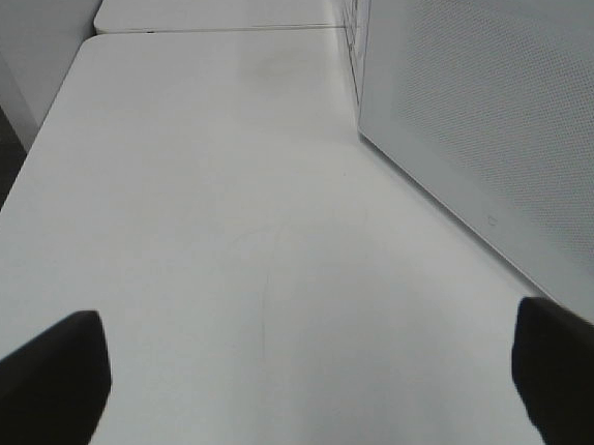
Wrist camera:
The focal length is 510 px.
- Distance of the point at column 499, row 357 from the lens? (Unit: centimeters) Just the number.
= 38.1
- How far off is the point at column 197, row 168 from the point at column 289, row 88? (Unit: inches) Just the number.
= 6.5
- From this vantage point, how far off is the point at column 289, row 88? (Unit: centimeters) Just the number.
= 60.8
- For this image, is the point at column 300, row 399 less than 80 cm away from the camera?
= Yep.
